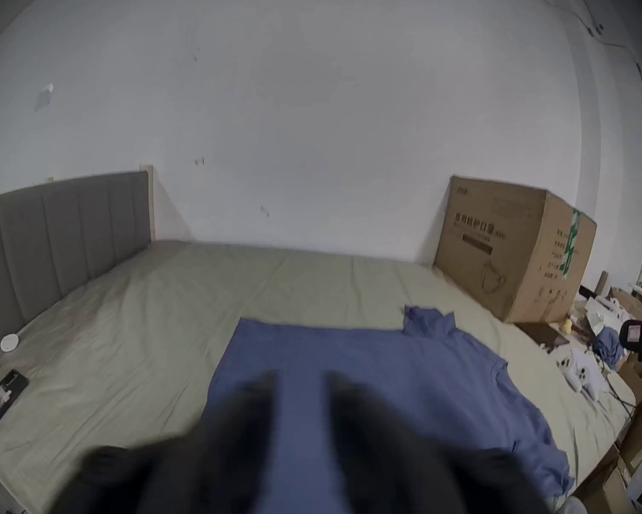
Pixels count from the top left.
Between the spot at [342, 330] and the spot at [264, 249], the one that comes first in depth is the spot at [342, 330].
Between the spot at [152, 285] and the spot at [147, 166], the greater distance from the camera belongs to the spot at [147, 166].
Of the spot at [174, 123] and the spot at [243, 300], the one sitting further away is the spot at [174, 123].
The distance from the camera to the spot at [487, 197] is 33.8 inches.
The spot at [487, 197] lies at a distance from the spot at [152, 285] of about 50.9 inches.
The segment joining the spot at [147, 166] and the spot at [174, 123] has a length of 9.8 inches.
